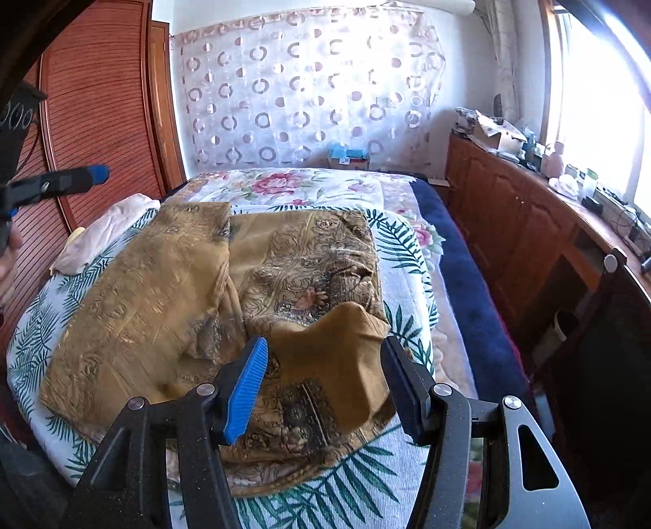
(1) What's the camera depth reading for pixel (258, 435) (m)? Number only.
Solution: 0.13
(2) How far from the camera would you say pixel (291, 67) is (m)? Number only.
Solution: 1.43
(3) How much farther away does pixel (202, 116) sit than pixel (446, 344) (m)? Number only.
Solution: 1.21
(4) How far does pixel (192, 196) lie from the point of view of this shot (m)? Number only.
Solution: 1.12
(5) Compare the depth of pixel (349, 416) and pixel (306, 348). Which is farther?
Solution: pixel (306, 348)
